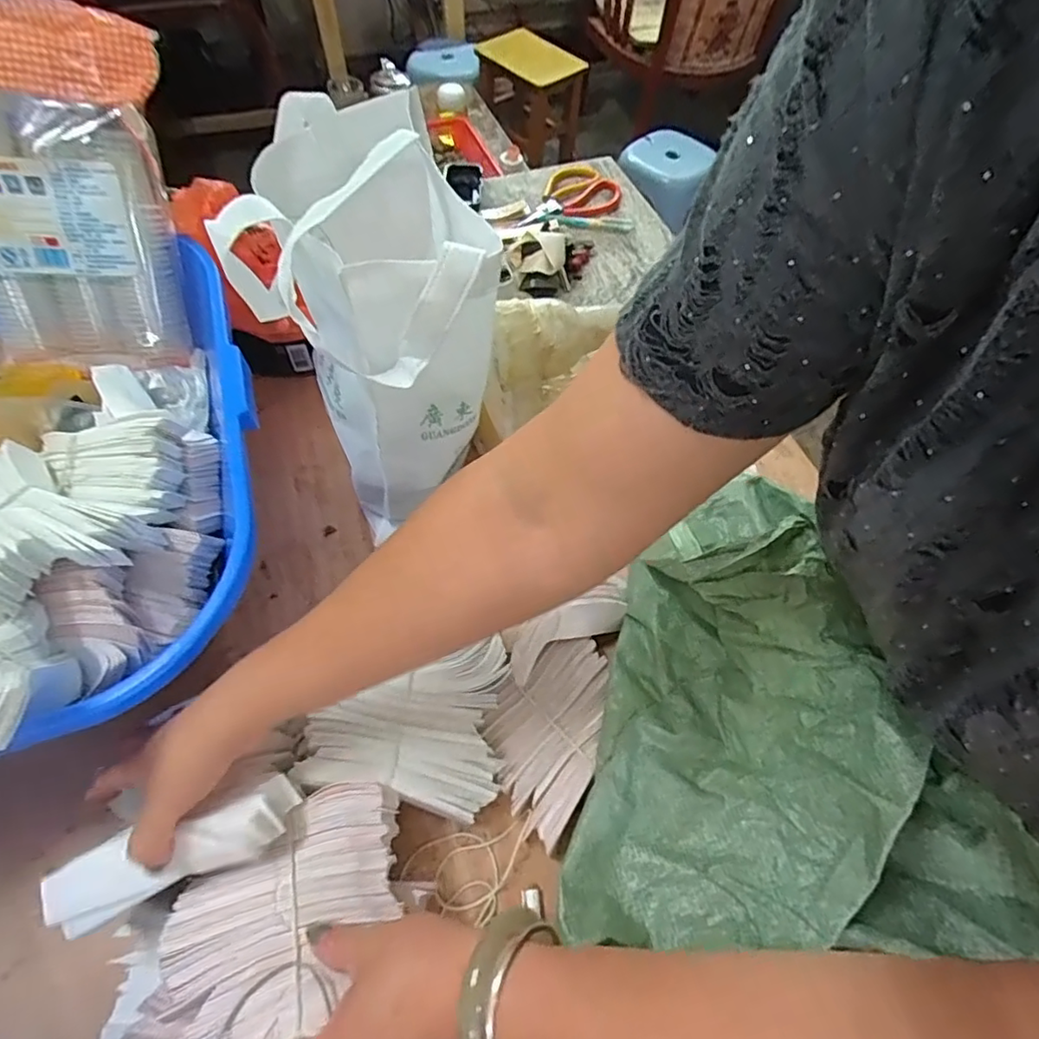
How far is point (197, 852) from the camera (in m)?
0.36
